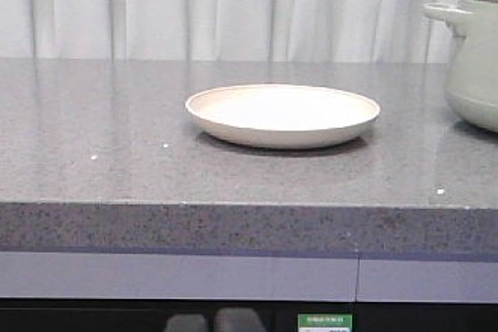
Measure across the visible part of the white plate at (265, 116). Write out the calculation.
Real size ≈ 18.3 cm
Edge pixels: (191, 116), (376, 116)
Apparent size = 376 - 191 = 185 px
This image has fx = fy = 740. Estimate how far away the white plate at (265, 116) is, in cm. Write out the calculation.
Depth = focal length * real size / apparent size = 740 * 18.3 / 185 = 73.2 cm
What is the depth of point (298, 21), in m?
1.147
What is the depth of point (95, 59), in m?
1.179
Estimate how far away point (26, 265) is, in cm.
59.4
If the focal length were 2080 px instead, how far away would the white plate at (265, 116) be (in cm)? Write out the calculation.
Depth = focal length * real size / apparent size = 2080 * 18.3 / 185 = 205.8 cm
